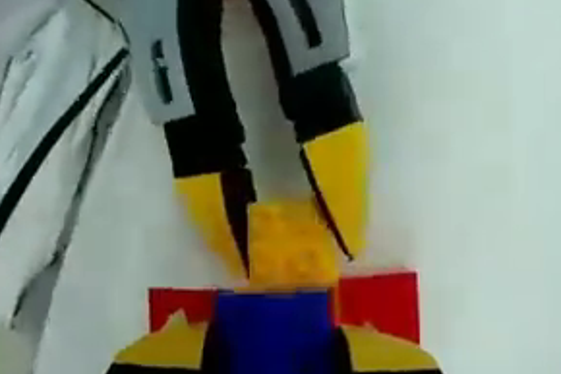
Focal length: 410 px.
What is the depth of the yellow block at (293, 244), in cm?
15.3
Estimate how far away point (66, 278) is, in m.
0.21
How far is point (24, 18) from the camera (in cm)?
34.6
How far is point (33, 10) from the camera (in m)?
0.35
